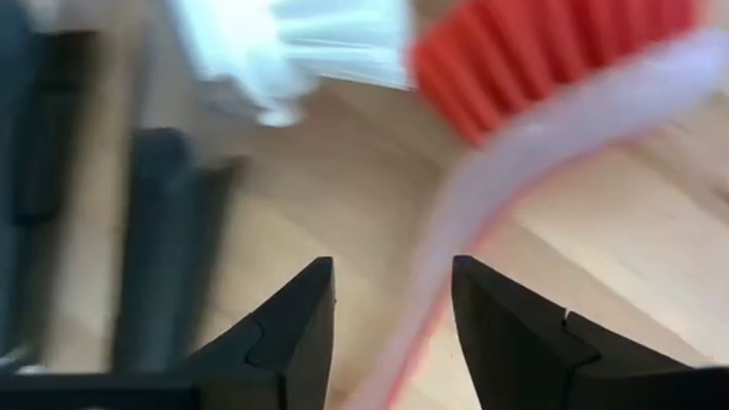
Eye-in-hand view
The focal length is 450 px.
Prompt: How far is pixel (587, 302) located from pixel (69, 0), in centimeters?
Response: 18 cm

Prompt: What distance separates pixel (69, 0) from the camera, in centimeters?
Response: 13 cm

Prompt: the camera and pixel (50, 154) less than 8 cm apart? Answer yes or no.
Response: No

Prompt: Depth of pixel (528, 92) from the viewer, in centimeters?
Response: 11 cm

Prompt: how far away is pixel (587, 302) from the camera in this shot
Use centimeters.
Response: 13 cm

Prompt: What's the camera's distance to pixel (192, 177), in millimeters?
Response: 123 mm

